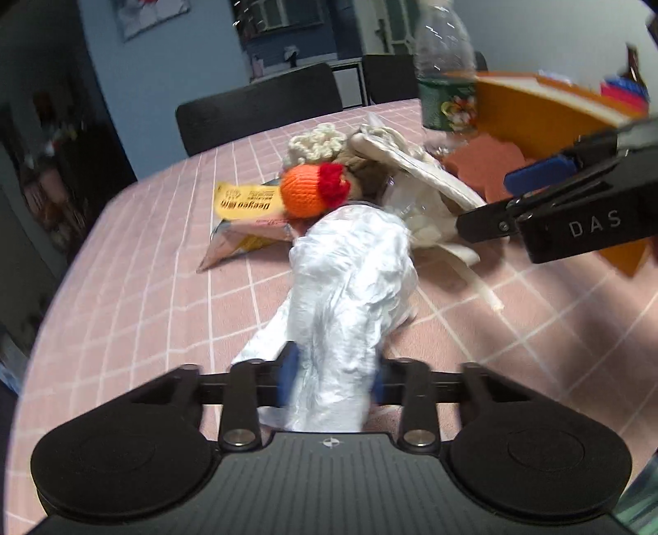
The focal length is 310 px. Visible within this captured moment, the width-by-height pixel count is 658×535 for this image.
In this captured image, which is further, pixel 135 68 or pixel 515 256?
pixel 135 68

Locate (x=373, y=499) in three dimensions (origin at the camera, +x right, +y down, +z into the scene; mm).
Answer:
(7, 40, 43)

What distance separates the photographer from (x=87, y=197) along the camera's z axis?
2179 mm

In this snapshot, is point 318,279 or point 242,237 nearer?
point 318,279

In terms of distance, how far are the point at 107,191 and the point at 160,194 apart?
2937 mm

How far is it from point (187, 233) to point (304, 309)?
27.3 cm

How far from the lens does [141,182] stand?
1.984ft

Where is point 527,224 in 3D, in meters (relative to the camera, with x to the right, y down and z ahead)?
(0.066, -0.017, 0.089)

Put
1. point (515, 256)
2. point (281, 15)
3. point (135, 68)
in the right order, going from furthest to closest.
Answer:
point (281, 15) > point (135, 68) > point (515, 256)

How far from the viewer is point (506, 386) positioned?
0.255 ft

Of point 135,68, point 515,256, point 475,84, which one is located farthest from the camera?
point 135,68

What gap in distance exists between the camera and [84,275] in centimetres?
34.3

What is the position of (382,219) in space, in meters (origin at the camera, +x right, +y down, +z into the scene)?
(0.025, -0.027, 0.148)

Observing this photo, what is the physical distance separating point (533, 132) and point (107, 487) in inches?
12.81

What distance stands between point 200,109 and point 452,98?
625mm

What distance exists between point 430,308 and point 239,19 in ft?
8.088

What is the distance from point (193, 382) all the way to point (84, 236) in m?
2.979

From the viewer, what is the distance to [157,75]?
1.354m

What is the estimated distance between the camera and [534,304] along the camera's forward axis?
171mm

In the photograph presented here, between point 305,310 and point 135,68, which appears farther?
point 135,68

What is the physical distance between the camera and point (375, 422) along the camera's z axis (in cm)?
14.3

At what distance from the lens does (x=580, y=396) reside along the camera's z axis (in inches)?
4.72

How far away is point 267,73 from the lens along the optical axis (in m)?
2.028
